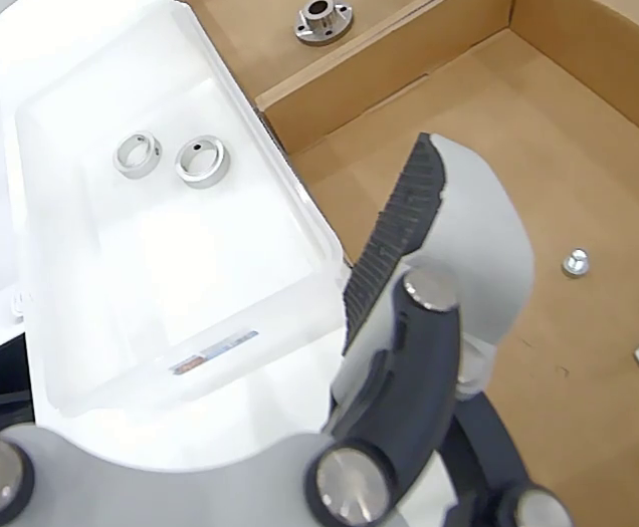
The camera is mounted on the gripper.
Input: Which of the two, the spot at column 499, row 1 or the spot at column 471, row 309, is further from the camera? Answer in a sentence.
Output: Measured from the camera, the farther of the spot at column 499, row 1 and the spot at column 471, row 309 is the spot at column 499, row 1.
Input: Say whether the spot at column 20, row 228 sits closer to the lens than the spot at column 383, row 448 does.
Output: No
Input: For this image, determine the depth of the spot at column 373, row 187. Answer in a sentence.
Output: From the lens, the spot at column 373, row 187 is about 38.2cm away.
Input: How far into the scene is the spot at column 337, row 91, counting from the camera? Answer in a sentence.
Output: The estimated depth of the spot at column 337, row 91 from the camera is 37.2cm.
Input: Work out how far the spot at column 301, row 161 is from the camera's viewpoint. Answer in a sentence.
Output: Along the camera's viewing axis, the spot at column 301, row 161 is 40.4cm out.
